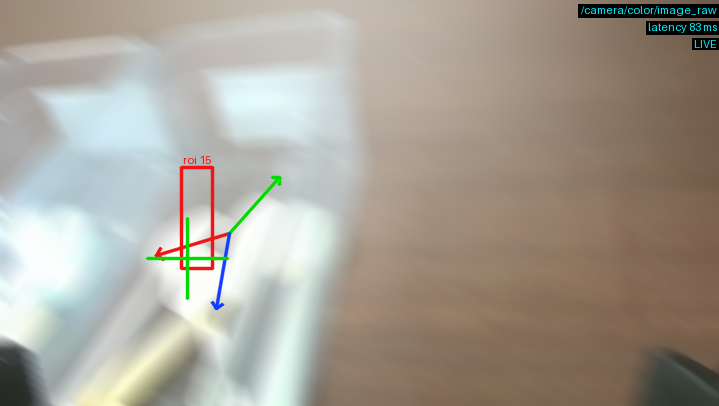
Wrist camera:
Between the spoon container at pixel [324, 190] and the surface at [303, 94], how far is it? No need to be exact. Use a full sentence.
From the surface at [303, 94] to the spoon container at pixel [324, 190] it is 12 cm.
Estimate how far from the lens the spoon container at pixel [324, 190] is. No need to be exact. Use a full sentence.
The range from the camera to the spoon container at pixel [324, 190] is 32 cm.
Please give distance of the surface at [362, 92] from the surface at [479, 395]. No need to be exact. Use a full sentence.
Between the surface at [362, 92] and the surface at [479, 395], the distance is 28 cm.
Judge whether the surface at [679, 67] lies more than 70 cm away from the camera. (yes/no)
no
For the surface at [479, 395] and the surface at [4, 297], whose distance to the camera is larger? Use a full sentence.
Comparing the surface at [4, 297] and the surface at [479, 395], the more distant object is the surface at [4, 297].
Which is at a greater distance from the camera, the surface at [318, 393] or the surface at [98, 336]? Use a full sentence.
Of the surface at [318, 393] and the surface at [98, 336], the one with the larger depth is the surface at [98, 336].
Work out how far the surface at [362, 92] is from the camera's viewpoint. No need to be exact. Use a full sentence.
Judging by eye, the surface at [362, 92] is 49 cm from the camera.
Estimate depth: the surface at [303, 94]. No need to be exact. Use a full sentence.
The depth of the surface at [303, 94] is 41 cm.
